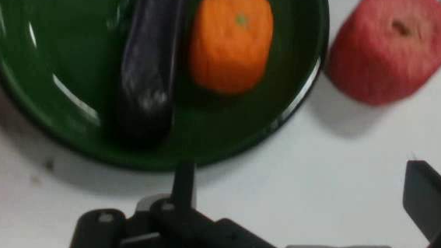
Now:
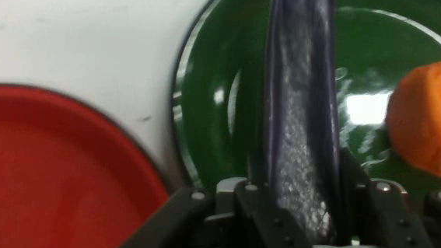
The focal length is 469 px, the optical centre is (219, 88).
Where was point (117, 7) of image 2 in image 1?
out of view
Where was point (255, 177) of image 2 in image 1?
on the gripper
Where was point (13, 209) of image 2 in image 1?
out of view
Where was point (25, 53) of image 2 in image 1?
out of view
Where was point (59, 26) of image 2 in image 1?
out of view
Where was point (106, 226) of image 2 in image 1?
out of view
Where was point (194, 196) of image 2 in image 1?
on the gripper
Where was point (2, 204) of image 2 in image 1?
out of view
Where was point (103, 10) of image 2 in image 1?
out of view
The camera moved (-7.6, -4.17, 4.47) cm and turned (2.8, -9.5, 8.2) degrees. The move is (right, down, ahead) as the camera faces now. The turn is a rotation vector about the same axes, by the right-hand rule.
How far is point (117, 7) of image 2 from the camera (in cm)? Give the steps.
In image 1: out of view, so can't triangulate
Depth by eye ≈ 33.9 cm
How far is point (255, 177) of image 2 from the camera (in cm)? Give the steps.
In image 1: it moves with the camera, so can't triangulate
Depth by eye ≈ 14.4 cm
